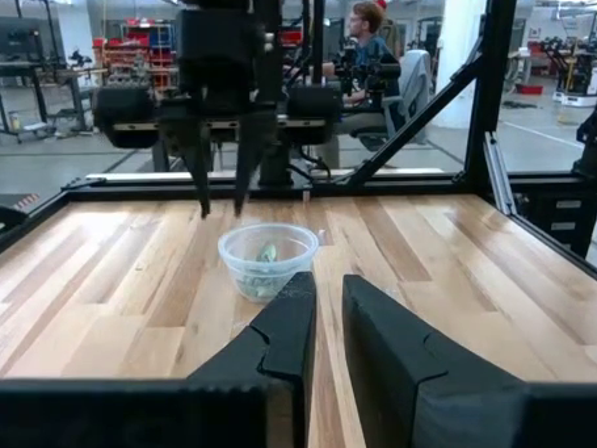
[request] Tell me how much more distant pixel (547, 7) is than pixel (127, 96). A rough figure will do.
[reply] 3.9 m
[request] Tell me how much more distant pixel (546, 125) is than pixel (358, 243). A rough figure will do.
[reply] 3.4 m
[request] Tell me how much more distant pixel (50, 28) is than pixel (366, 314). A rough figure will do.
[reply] 4.0 m
